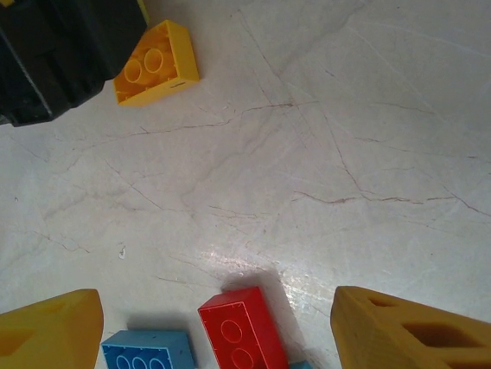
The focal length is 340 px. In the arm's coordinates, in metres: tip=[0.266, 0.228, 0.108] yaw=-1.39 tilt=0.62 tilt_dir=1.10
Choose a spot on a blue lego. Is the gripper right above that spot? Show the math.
Blue lego: pixel (140, 357)
Spot straight below the gripper: (307, 230)
Error right in the picture ≈ -0.103 m
Error up in the picture ≈ -0.093 m
Picture right, in the arm's axes = (cos(yaw), sin(yaw)) = (cos(-1.39), sin(-1.39)) = (0.180, -0.984)
Picture up, in the arm's axes = (-sin(yaw), cos(yaw)) = (0.984, 0.180)
Move = error right × picture right + error up × picture up = -0.103 × (0.180, -0.984) + (-0.093) × (0.984, 0.180) = (-0.110, 0.085) m
Target = tip + move = (0.266, 0.228) + (-0.110, 0.085) = (0.156, 0.313) m
Distance to move = √((-0.110)² + 0.085²) = 0.139 m
Lined up (within 0.02 m)? 0.139 ≥ 0.02, so no
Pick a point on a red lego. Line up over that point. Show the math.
Red lego: pixel (236, 318)
Spot straight below the gripper: (307, 230)
Error right in the picture ≈ -0.033 m
Error up in the picture ≈ -0.048 m
Picture right, in the arm's axes = (cos(yaw), sin(yaw)) = (cos(-1.39), sin(-1.39)) = (0.180, -0.984)
Picture up, in the arm's axes = (-sin(yaw), cos(yaw)) = (0.984, 0.180)
Move = error right × picture right + error up × picture up = -0.033 × (0.180, -0.984) + (-0.048) × (0.984, 0.180) = (-0.053, 0.024) m
Target = tip + move = (0.266, 0.228) + (-0.053, 0.024) = (0.213, 0.252) m
Distance to move = √((-0.053)² + 0.024²) = 0.058 m
Lined up before moving (within 0.02 m)? 0.058 ≥ 0.02, so no
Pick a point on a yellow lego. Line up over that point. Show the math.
Yellow lego: pixel (161, 67)
Spot straight below the gripper: (307, 230)
Error right in the picture ≈ -0.074 m
Error up in the picture ≈ 0.087 m
Picture right, in the arm's axes = (cos(yaw), sin(yaw)) = (cos(-1.39), sin(-1.39)) = (0.180, -0.984)
Picture up, in the arm's axes = (-sin(yaw), cos(yaw)) = (0.984, 0.180)
Move = error right × picture right + error up × picture up = -0.074 × (0.180, -0.984) + 0.087 × (0.984, 0.180) = (0.072, 0.088) m
Target = tip + move = (0.266, 0.228) + (0.072, 0.088) = (0.338, 0.316) m
Distance to move = √(0.072² + 0.088²) = 0.114 m
Lined up before moving (within 0.02 m)? 0.114 ≥ 0.02, so no
